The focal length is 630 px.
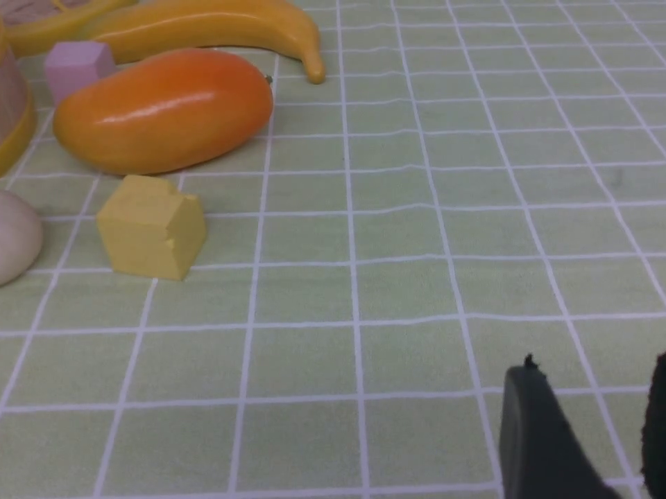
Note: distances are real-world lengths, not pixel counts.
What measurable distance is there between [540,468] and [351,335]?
199 millimetres

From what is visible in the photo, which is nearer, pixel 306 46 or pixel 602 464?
pixel 602 464

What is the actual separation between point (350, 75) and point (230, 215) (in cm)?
16.9

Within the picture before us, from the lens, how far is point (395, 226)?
333mm

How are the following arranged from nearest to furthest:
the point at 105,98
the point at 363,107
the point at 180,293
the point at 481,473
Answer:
the point at 481,473 → the point at 180,293 → the point at 105,98 → the point at 363,107

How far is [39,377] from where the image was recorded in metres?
0.268

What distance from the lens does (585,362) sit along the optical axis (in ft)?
0.869

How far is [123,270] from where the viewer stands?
31.2 cm

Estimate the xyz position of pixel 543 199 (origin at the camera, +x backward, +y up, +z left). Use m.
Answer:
(-0.346, 0.028, -0.116)

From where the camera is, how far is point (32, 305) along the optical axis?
299mm

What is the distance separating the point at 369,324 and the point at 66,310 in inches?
5.54

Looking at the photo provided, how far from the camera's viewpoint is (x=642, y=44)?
478 millimetres

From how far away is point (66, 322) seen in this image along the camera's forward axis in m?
0.291

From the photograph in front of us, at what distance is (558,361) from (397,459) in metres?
0.084

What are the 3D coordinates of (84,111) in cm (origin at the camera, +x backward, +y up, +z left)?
(-34.4, 7.4, 13.3)

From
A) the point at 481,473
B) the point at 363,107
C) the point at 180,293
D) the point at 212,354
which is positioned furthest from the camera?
the point at 363,107

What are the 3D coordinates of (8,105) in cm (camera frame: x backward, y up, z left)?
(-37.9, 8.5, 19.0)

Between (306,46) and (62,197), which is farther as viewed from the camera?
(306,46)

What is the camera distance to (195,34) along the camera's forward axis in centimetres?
47.5

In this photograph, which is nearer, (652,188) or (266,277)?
(266,277)

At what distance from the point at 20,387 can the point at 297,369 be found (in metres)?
0.115

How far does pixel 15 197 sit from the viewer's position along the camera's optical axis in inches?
12.48

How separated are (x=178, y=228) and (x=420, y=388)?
0.133 metres
